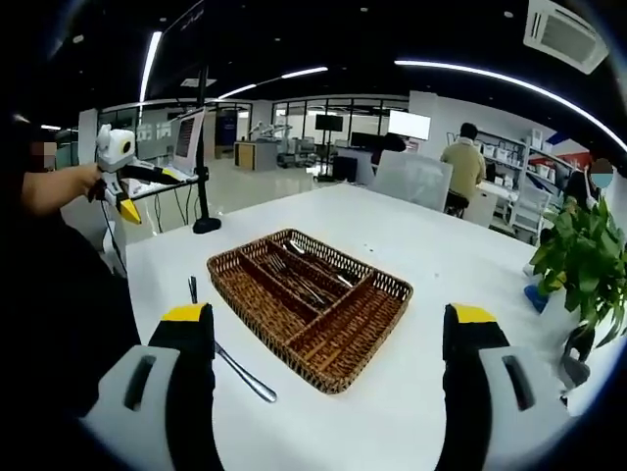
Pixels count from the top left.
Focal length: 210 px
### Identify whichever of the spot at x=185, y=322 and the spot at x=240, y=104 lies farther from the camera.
The spot at x=240, y=104.

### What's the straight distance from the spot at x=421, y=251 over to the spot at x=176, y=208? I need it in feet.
Around 11.0 ft.

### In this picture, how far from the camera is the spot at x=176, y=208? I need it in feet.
Around 8.7 ft.

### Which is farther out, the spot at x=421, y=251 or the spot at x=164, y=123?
The spot at x=164, y=123.

